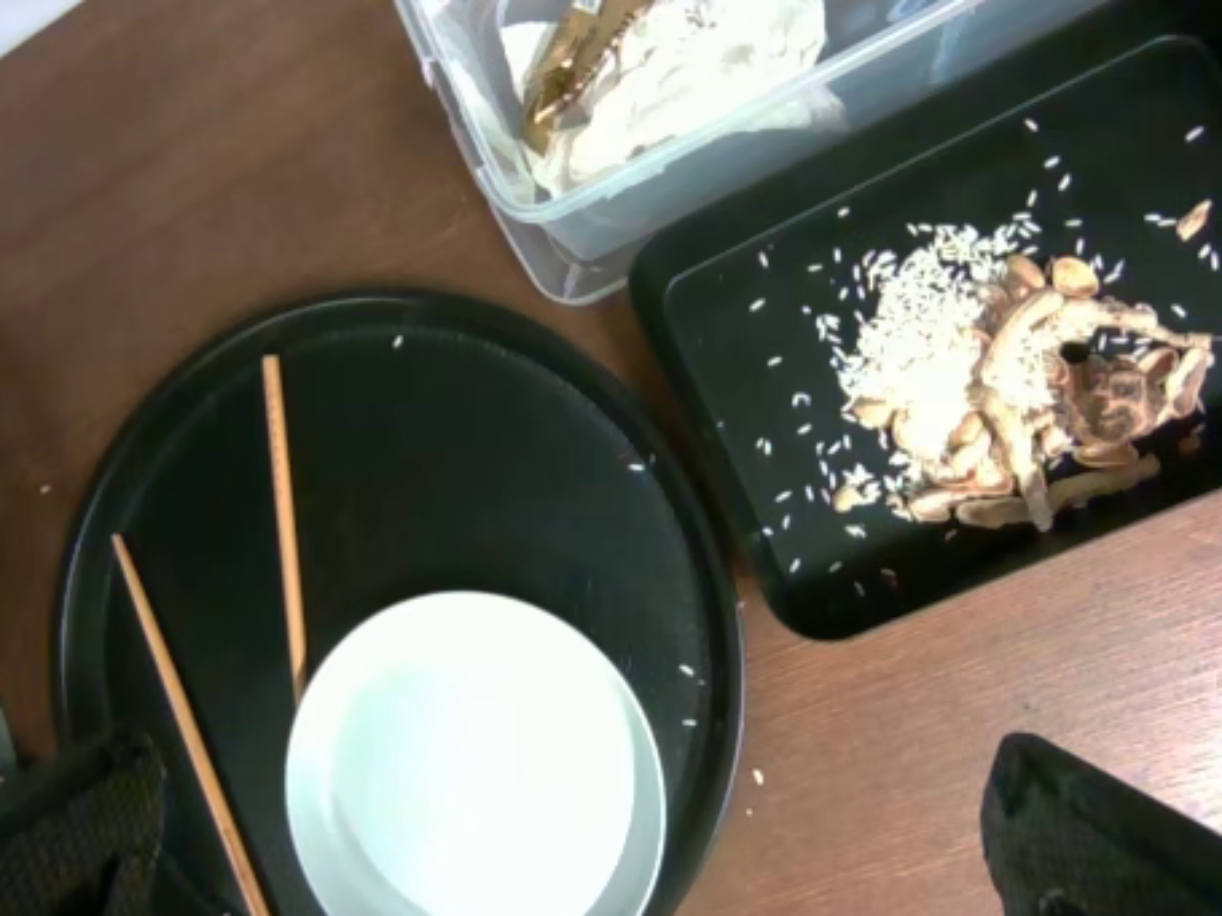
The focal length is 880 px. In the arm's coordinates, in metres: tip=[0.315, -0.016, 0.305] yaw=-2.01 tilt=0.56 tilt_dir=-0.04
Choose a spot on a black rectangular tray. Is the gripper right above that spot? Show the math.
Black rectangular tray: at (1193, 55)
Going straight down, the gripper lands at: (731, 589)
Offset right in the picture ≈ 0.195 m
Offset up in the picture ≈ 0.227 m
Picture right, in the arm's axes = (cos(yaw), sin(yaw)) = (cos(-2.01), sin(-2.01)) = (-0.425, -0.905)
Picture up, in the arm's axes = (-sin(yaw), cos(yaw)) = (0.905, -0.425)
Move = offset right × picture right + offset up × picture up = 0.195 × (-0.425, -0.905) + 0.227 × (0.905, -0.425) = (0.123, -0.273) m
New position = tip + move = (0.315, -0.016) + (0.123, -0.273) = (0.438, -0.289) m
Distance to move = √(0.123² + (-0.273)²) = 0.299 m
Lined up (within 0.02 m)? 0.299 ≥ 0.02, so no
